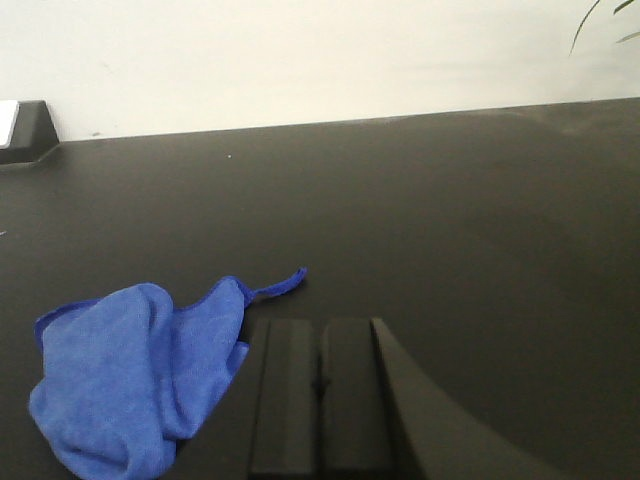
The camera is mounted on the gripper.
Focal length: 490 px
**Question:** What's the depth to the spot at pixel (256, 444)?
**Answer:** The z-distance from the camera to the spot at pixel (256, 444) is 7.5 centimeters.

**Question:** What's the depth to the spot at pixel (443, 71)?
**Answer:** The z-distance from the camera to the spot at pixel (443, 71) is 81.7 centimeters.

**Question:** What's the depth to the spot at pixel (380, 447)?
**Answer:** The z-distance from the camera to the spot at pixel (380, 447) is 8.0 centimeters.

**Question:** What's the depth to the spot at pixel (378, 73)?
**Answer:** The z-distance from the camera to the spot at pixel (378, 73) is 80.8 centimeters.

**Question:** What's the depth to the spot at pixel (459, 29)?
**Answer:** The z-distance from the camera to the spot at pixel (459, 29) is 78.7 centimeters.

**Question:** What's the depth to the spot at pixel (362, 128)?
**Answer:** The z-distance from the camera to the spot at pixel (362, 128) is 79.2 centimeters.

